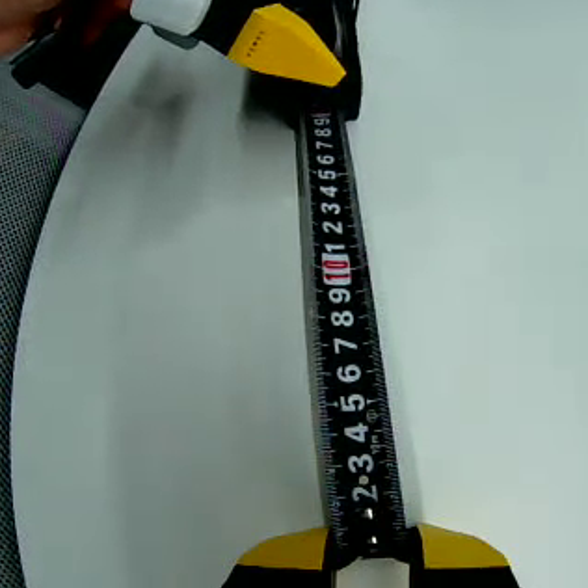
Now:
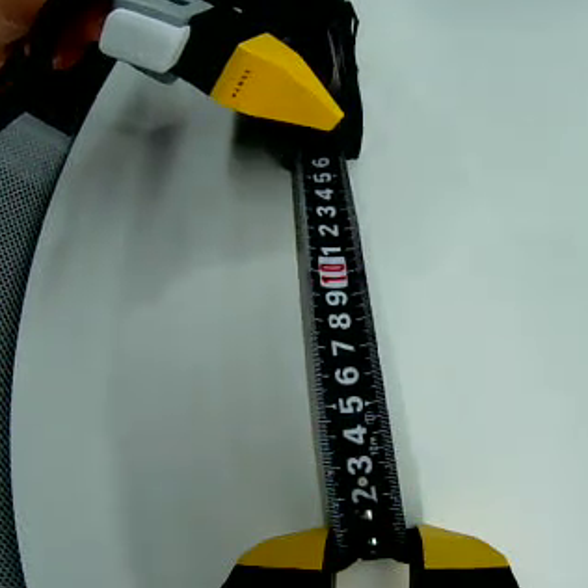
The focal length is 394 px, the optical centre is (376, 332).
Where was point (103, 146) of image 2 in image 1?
[117, 114]
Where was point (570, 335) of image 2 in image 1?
[552, 279]
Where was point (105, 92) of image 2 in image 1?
[121, 64]
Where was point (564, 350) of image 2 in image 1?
[547, 292]
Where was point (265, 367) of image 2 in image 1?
[262, 299]
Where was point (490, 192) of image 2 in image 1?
[478, 153]
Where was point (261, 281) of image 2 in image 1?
[263, 224]
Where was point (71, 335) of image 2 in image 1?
[78, 279]
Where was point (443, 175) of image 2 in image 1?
[435, 138]
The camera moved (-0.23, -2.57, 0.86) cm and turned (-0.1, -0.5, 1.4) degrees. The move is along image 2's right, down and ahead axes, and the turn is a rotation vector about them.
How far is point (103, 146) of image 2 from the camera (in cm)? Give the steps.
Same point in image 1: (117, 114)
Lens distortion: too large to triangulate
Depth ≈ 19.7 cm
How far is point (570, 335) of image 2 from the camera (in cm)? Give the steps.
Same point in image 1: (552, 279)
Lens distortion: too large to triangulate
Depth ≈ 14.3 cm
